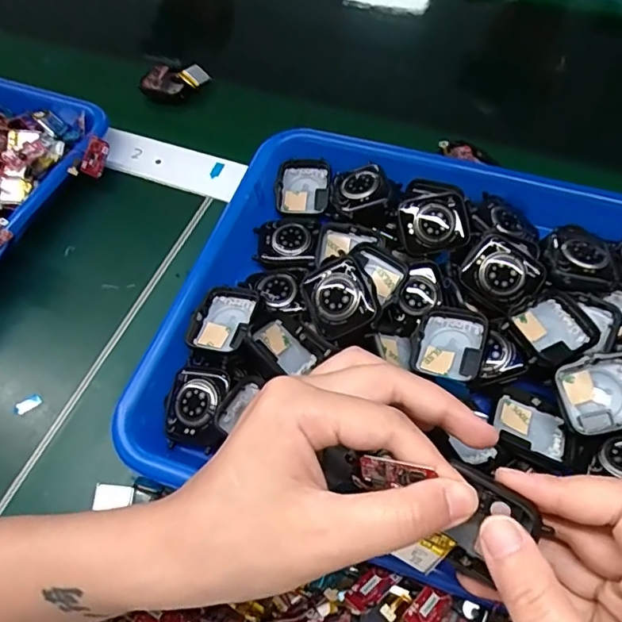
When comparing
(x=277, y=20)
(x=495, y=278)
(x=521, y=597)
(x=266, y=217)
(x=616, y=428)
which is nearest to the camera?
(x=521, y=597)

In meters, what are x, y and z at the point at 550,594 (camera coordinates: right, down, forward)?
(0.074, 0.088, 0.159)

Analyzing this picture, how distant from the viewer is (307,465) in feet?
0.588

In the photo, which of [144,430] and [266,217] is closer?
[144,430]

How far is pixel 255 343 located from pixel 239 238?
0.282ft

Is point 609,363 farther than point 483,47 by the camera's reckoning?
No

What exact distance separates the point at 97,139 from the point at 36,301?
0.127 metres

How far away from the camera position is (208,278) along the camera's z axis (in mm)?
304

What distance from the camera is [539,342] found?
26.9cm

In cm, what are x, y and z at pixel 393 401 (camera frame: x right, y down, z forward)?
(3.3, 3.6, 20.9)

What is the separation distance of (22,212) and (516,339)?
12.95 inches

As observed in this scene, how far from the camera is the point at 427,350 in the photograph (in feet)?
0.927

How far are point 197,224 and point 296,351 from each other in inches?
5.70

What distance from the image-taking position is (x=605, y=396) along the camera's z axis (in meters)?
0.261

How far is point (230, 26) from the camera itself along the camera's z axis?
1.355 metres

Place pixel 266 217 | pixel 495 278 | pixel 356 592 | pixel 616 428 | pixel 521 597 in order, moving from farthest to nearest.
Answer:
pixel 266 217
pixel 495 278
pixel 616 428
pixel 356 592
pixel 521 597

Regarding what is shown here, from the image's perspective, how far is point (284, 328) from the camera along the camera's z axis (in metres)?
0.292

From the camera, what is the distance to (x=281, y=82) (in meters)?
1.585

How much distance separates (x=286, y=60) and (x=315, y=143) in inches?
53.67

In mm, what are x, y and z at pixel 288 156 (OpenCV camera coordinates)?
(-16, -106, 354)

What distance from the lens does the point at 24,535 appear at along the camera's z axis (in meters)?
0.205

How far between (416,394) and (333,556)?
0.071m

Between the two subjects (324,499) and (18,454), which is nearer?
(324,499)
